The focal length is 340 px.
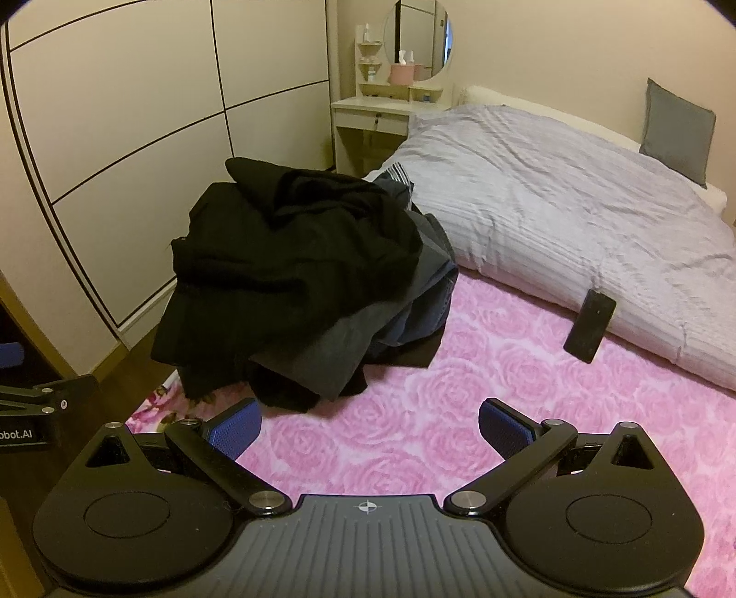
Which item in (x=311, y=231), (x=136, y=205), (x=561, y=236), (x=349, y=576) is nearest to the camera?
(x=349, y=576)

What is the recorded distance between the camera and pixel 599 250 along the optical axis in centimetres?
62.3

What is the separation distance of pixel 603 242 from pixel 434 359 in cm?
49.6

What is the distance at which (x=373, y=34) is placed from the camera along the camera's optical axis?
1470 mm

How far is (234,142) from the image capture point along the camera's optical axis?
1.50 metres

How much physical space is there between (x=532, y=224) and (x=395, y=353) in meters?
0.41

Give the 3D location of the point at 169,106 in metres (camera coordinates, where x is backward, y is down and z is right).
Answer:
(-1.124, -0.945, -0.848)

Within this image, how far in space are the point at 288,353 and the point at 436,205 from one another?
0.44 metres

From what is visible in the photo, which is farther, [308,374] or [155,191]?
[155,191]

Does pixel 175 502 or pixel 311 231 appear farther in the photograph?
pixel 311 231

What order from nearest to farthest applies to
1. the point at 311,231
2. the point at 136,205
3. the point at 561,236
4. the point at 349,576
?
the point at 349,576 → the point at 311,231 → the point at 561,236 → the point at 136,205

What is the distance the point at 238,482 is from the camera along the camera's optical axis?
62 mm

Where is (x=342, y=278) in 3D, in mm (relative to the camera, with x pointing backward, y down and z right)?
(-468, -57, -27)

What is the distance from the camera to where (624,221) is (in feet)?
2.28

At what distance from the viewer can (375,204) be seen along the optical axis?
531 mm

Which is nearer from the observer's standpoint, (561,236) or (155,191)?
(561,236)

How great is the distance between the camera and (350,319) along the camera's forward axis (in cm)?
48.5

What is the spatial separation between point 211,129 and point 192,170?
22.3cm

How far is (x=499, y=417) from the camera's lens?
0.346 feet

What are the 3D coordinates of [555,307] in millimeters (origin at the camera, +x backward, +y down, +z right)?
(-684, -30, 431)

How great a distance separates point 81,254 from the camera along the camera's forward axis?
1.10 metres

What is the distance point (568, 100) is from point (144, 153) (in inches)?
79.53
